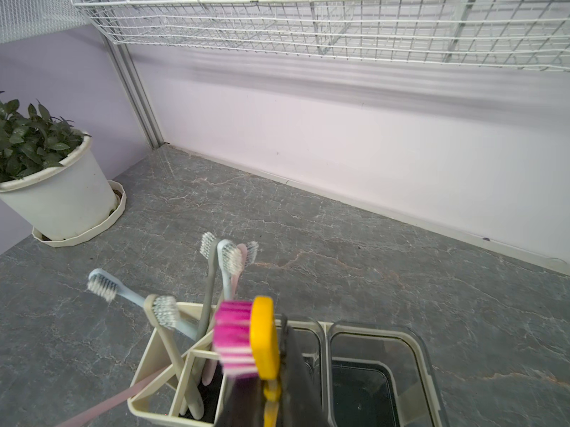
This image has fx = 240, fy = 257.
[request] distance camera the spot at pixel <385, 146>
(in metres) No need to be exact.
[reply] 0.39 m
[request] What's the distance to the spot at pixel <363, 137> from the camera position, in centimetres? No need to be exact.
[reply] 40 cm
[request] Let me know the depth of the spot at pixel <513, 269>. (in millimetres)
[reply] 370 mm
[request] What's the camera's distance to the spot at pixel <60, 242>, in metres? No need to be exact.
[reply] 0.40 m
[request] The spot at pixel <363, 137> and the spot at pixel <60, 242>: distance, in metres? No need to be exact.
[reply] 0.55 m
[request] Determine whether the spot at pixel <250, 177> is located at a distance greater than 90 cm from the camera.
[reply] No
